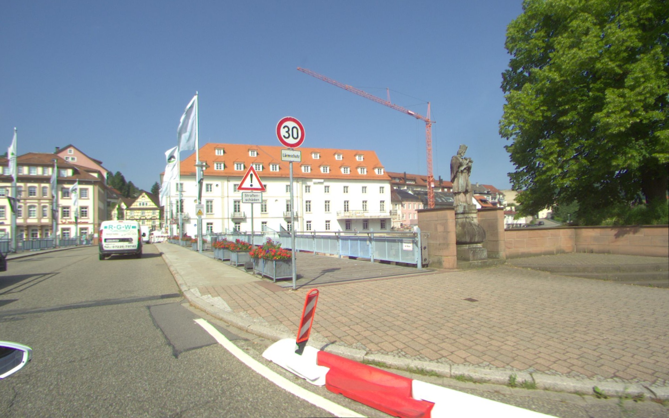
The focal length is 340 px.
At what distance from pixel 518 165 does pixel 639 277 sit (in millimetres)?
10802

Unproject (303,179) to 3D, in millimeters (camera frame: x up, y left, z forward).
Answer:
(6310, 5849, 62986)

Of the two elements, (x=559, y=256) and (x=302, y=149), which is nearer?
(x=302, y=149)

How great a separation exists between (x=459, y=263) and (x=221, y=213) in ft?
176

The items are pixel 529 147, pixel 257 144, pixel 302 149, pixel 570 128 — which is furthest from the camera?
pixel 257 144

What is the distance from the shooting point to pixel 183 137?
18765 millimetres

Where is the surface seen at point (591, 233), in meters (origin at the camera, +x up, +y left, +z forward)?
(-0.62, -9.32, 12.41)

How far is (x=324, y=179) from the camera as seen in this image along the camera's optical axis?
64.2 m

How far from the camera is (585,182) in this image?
13755mm

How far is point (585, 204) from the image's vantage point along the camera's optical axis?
13607 mm

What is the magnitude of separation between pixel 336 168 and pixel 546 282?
60.8 metres

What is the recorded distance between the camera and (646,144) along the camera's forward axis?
1223cm

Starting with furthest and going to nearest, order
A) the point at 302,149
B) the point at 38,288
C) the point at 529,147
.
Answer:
the point at 529,147
the point at 38,288
the point at 302,149

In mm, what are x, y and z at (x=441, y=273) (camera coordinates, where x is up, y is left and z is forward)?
(-1414, -2716, 8679)

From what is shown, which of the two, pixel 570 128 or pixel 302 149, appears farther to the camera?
pixel 570 128

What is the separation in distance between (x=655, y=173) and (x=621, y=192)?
155cm

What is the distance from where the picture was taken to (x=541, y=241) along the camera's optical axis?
12.1 m

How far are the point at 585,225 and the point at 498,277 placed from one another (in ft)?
23.8

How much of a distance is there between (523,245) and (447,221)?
4.28 metres

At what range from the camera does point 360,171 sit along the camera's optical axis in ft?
222

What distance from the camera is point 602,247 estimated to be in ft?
39.8

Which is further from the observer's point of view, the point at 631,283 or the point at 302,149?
the point at 631,283

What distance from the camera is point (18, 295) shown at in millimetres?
7321
